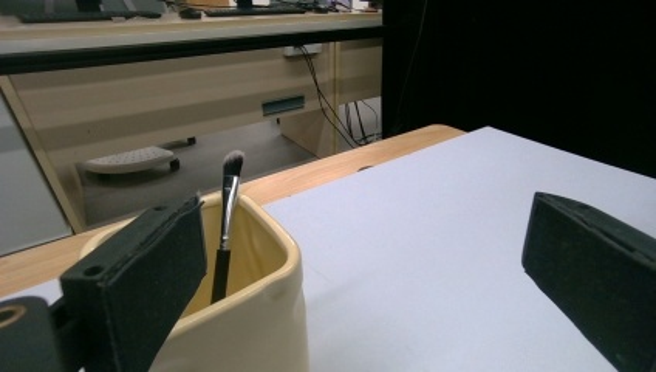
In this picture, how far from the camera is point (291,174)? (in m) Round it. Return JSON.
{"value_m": 0.48}

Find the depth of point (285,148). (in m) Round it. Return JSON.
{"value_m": 2.08}

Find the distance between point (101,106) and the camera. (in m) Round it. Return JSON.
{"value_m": 1.15}

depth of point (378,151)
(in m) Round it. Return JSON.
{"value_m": 0.55}

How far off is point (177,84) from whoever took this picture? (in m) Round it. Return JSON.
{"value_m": 1.26}

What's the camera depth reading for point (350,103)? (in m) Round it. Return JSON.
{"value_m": 1.80}

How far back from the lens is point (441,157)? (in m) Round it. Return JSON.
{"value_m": 0.49}

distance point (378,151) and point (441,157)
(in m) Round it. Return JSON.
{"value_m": 0.11}

